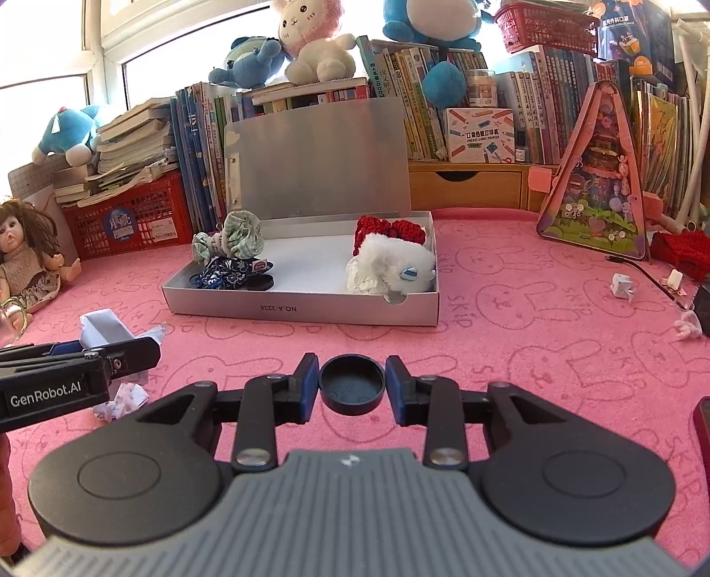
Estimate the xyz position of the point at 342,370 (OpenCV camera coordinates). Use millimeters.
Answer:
(-4, 39, 144)

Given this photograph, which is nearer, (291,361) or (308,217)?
(291,361)

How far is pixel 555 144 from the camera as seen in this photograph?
472 millimetres

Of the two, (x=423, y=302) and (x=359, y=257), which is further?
(x=359, y=257)

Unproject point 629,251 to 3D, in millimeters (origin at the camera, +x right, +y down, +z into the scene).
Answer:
(390, -43, 339)

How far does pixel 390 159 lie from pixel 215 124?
12.40 inches

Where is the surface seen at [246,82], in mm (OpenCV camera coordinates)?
(-194, -369, 510)

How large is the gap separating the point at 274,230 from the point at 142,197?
30.1 centimetres

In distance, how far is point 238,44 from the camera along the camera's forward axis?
521mm

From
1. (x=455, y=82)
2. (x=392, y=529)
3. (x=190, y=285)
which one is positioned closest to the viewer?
(x=392, y=529)

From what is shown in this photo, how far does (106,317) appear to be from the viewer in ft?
0.518

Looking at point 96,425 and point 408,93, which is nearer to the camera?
point 96,425

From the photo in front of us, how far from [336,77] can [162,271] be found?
0.429 meters

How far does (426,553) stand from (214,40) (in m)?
0.908

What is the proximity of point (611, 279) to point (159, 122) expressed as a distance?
2.420ft

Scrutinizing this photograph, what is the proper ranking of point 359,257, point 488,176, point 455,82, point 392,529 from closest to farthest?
point 392,529 → point 359,257 → point 455,82 → point 488,176

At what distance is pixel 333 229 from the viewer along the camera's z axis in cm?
48.7

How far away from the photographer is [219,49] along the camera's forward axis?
60.5cm

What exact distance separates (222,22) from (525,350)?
0.885m

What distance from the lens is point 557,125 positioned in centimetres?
46.1

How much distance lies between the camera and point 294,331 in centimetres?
29.4

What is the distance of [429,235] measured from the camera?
0.425m

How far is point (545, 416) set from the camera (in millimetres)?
68
